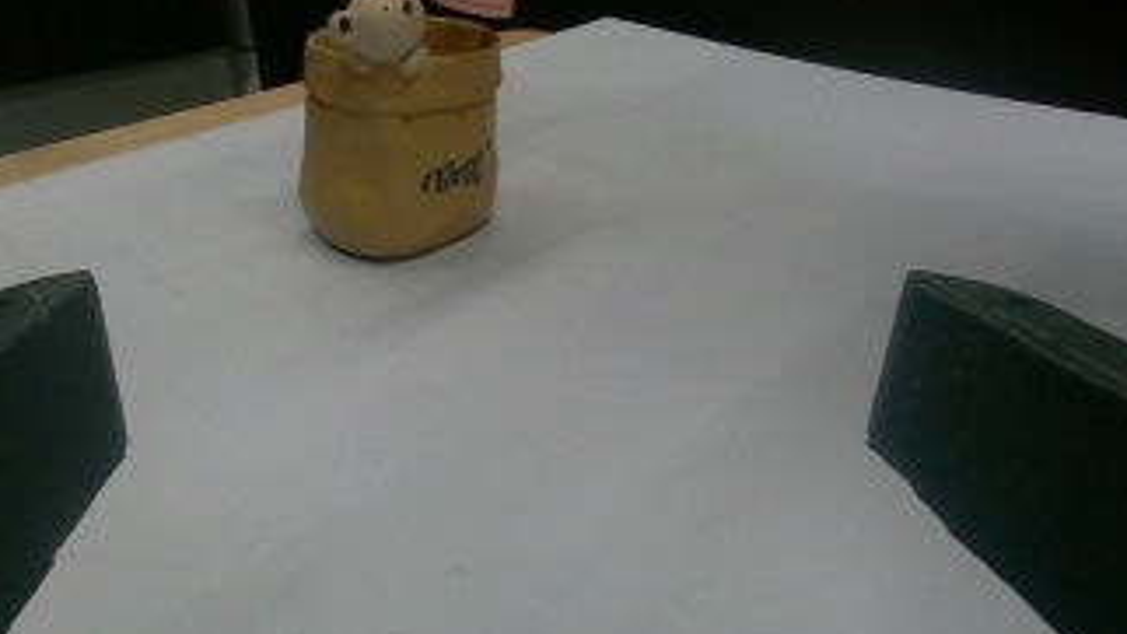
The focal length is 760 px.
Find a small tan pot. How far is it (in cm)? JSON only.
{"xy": [400, 169], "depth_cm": 28.4}
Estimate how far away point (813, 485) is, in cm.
20.8
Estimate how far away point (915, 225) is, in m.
0.343
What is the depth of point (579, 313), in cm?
27.9
